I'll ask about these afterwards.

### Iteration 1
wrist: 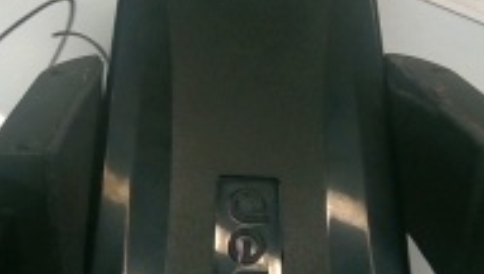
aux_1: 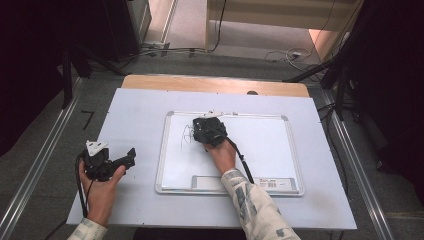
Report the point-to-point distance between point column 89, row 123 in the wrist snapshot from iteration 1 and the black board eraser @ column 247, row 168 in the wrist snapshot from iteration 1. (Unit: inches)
about 1.0 inches
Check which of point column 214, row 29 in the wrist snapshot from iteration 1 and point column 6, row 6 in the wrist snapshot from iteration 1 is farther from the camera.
point column 6, row 6 in the wrist snapshot from iteration 1

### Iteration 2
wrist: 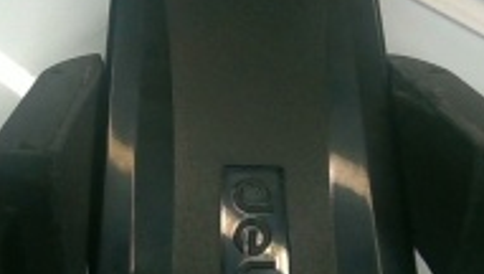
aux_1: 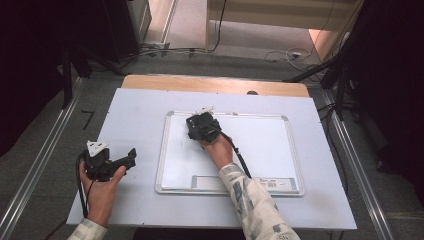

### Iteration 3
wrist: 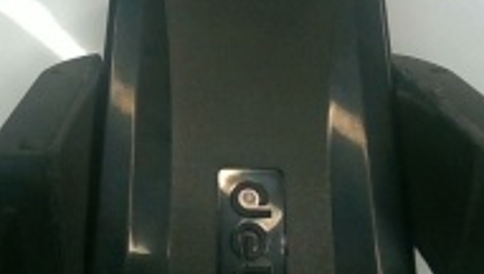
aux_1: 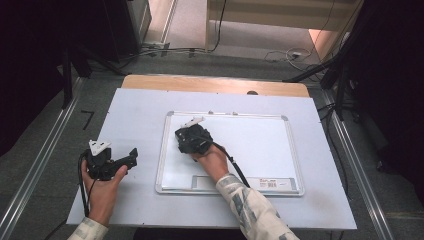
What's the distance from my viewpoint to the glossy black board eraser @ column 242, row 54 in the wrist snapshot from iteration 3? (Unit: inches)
about 3.4 inches
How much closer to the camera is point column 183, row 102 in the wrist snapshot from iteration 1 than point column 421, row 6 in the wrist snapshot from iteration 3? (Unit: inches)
2.0 inches
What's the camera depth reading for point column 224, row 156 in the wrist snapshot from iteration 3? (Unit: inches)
about 3.2 inches
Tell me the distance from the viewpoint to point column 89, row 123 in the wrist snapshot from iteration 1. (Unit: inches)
about 3.3 inches
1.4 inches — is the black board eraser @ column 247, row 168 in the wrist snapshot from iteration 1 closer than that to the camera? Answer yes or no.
no
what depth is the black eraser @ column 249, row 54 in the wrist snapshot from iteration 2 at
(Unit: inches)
about 3.4 inches
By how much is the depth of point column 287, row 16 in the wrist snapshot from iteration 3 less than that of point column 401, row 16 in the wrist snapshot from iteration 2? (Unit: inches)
1.8 inches
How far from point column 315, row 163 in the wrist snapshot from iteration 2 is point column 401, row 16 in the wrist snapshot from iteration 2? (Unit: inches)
about 2.8 inches
